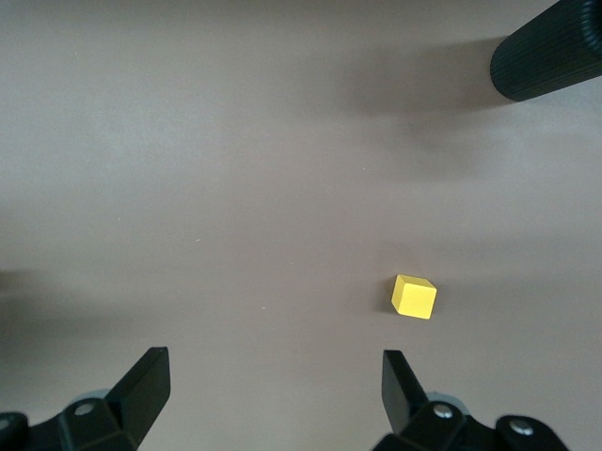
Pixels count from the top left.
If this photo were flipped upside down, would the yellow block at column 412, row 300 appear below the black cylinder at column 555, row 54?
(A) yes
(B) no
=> B
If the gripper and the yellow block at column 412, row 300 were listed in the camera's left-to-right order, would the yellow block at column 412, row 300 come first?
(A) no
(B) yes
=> A
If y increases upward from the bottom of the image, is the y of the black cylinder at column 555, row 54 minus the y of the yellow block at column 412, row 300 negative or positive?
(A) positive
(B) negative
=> A
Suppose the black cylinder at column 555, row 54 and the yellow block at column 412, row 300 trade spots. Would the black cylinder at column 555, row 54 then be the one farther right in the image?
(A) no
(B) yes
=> A
